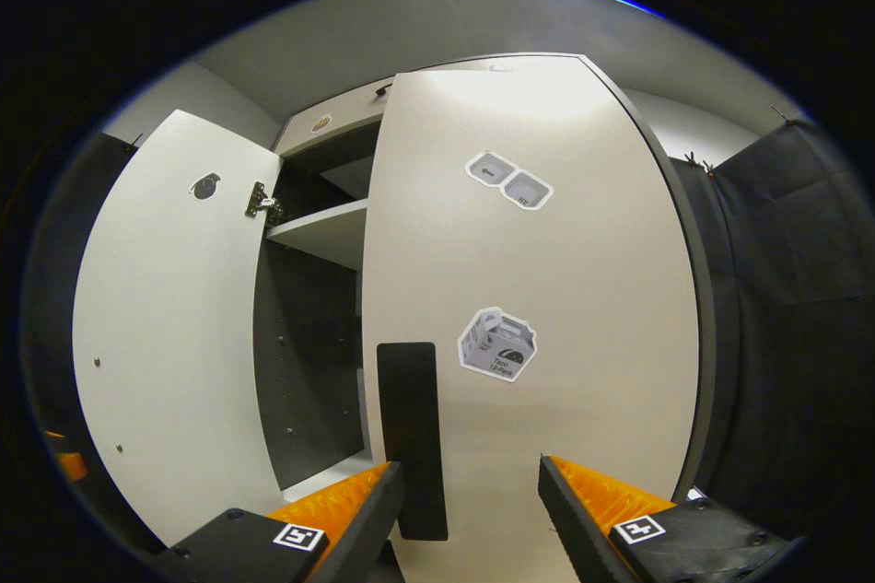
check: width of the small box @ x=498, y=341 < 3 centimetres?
Nope.
